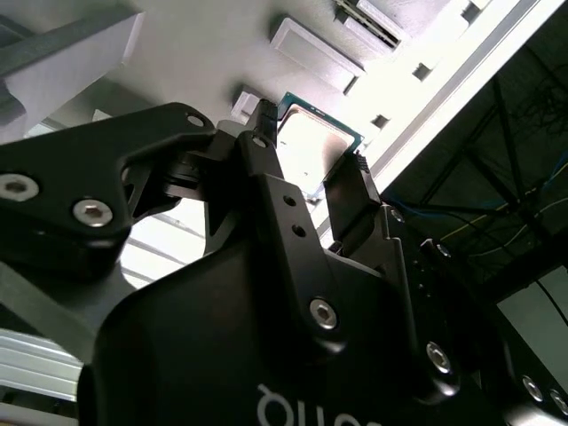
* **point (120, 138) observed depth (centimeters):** 8.5
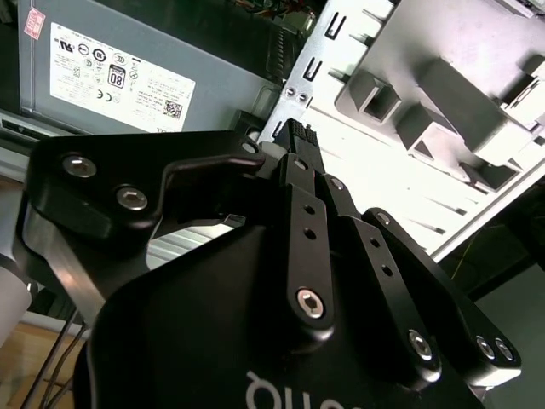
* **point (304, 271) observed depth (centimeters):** 7.6
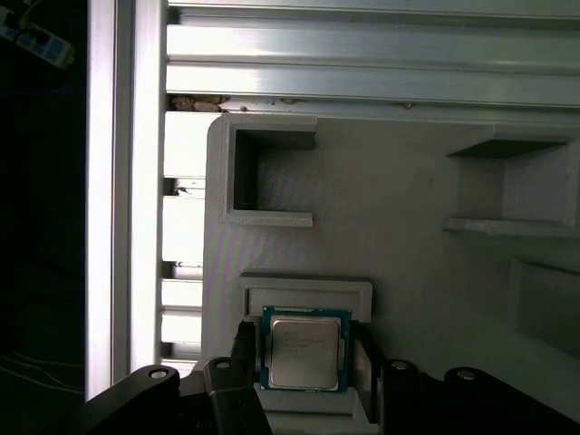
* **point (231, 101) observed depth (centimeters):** 17.2
